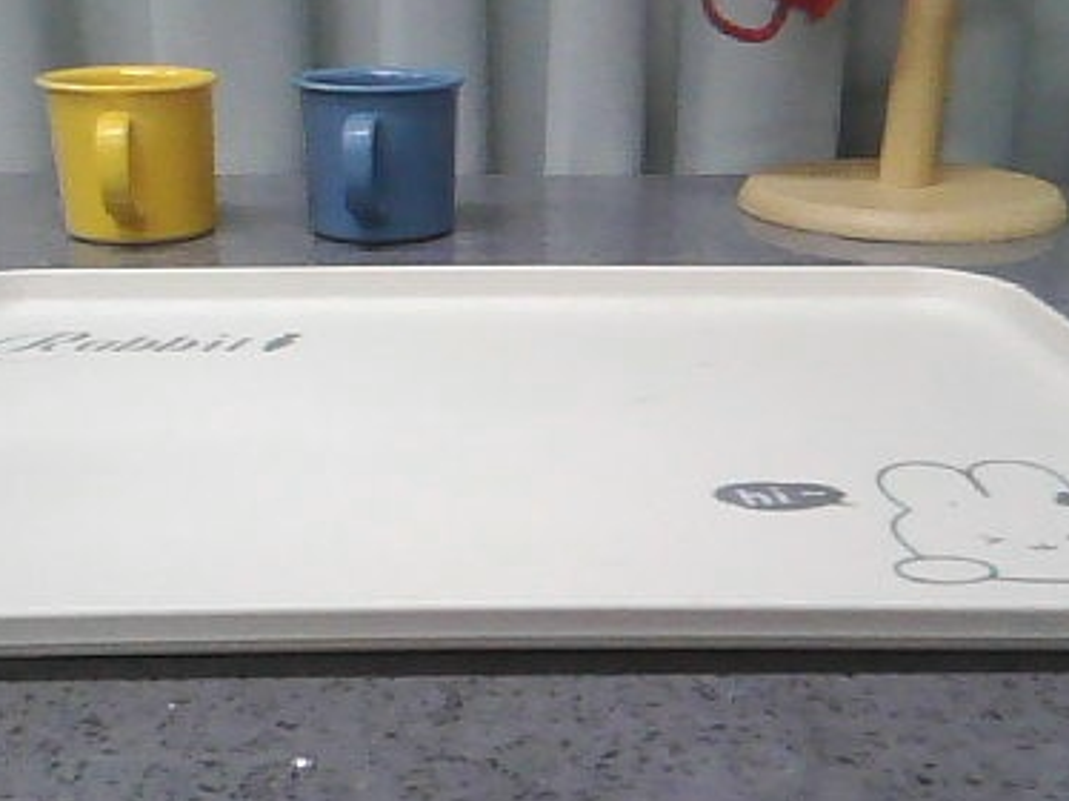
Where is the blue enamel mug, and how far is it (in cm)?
(381, 141), 59.3 cm
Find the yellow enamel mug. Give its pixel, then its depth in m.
(138, 144), 0.590 m
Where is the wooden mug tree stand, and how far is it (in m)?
(910, 193), 0.667 m
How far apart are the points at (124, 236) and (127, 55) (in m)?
0.267
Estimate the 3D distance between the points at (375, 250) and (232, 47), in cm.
21.0
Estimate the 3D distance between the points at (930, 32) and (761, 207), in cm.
10.7
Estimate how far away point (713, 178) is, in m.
0.785
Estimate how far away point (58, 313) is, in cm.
50.2
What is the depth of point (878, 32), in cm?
81.2
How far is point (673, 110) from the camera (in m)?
0.818
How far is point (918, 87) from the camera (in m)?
0.652
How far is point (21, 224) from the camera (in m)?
0.785
